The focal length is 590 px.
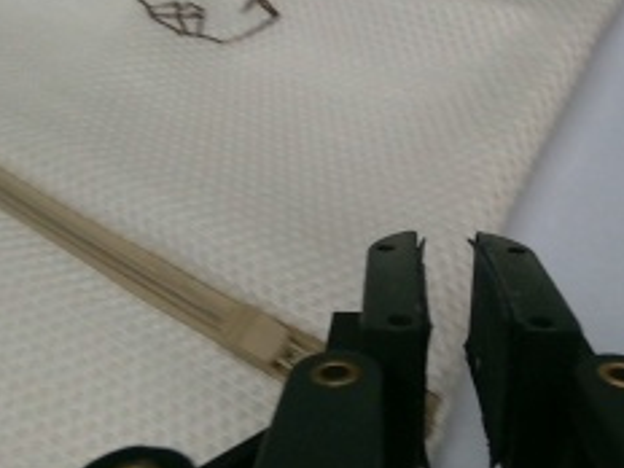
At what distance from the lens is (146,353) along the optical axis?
150 millimetres

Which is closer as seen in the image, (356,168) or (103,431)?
(103,431)

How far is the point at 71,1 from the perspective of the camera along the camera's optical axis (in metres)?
0.26

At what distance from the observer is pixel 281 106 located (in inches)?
8.20

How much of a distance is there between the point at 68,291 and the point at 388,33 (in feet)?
0.46

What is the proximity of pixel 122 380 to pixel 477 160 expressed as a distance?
0.379 feet

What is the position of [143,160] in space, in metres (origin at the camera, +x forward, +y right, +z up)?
(0.200, -0.053, 0.024)

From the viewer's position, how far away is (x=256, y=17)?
23.5 cm

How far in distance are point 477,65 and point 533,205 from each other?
0.209 ft

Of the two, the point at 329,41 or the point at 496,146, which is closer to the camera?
the point at 496,146

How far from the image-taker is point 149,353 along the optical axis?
150 mm

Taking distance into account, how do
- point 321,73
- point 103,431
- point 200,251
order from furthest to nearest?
1. point 321,73
2. point 200,251
3. point 103,431

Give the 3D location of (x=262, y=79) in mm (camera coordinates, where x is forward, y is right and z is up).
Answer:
(217, -17, 55)

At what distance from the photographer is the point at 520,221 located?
162mm

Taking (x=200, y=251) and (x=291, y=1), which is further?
(x=291, y=1)

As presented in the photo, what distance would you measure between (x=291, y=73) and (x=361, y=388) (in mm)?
168

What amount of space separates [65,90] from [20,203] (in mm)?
53

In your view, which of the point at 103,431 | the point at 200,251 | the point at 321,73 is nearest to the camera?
the point at 103,431

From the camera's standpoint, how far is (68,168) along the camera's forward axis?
0.660 ft

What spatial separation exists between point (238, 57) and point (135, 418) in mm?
139

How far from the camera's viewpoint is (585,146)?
0.568 ft

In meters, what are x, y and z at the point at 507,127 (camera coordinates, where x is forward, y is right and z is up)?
(0.180, 0.062, 0.034)

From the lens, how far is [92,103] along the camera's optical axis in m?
0.22
